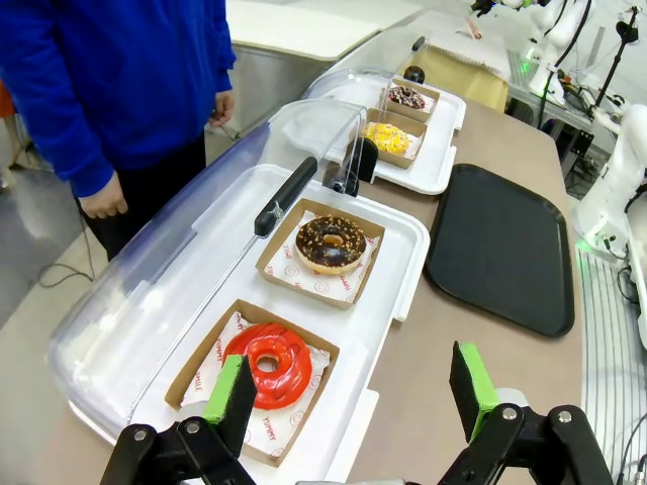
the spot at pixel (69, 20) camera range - 14.7 in
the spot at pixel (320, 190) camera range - 22.0 in
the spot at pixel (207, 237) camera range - 19.3 in
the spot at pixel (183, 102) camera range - 24.6 in
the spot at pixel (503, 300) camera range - 19.5 in
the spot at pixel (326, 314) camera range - 17.3 in
